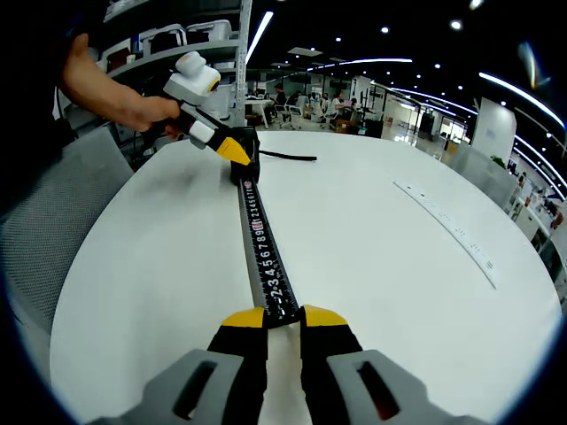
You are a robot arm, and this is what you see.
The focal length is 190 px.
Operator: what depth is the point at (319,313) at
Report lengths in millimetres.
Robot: About 92 millimetres.
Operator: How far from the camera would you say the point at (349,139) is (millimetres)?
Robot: About 633 millimetres.
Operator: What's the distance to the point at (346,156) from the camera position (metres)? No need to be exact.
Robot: About 0.45 metres.
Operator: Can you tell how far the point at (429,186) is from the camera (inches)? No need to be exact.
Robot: About 14 inches.
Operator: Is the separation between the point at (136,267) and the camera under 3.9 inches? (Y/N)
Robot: N.
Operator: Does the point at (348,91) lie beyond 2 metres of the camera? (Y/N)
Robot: Y.
